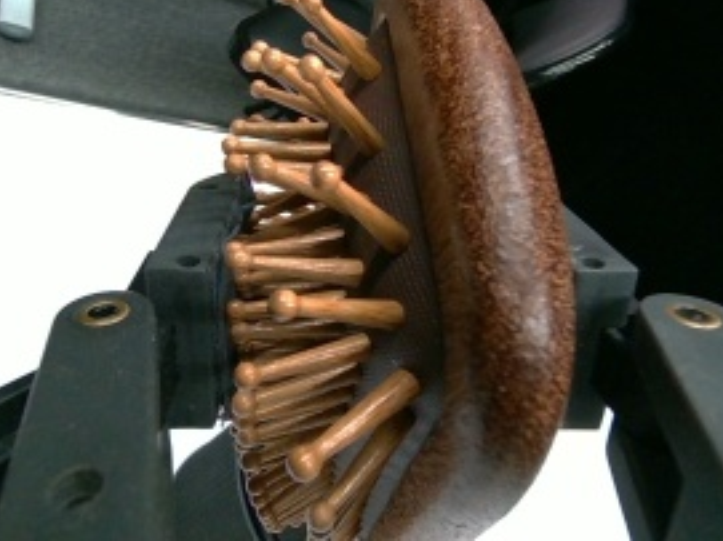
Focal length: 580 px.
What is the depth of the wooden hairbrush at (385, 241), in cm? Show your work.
Real span: about 4.7 cm
Edge pixels: (226, 244), (563, 239)
Span in the image = sqrt((563 - 226)^2 + (244 - 239)^2) = 337 px
Distance from the camera = focal length * real span / span in the image = 580 * 4.7 / 337 = 8.1 cm
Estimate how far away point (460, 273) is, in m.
0.066
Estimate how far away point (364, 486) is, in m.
0.078
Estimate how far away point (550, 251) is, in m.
0.065
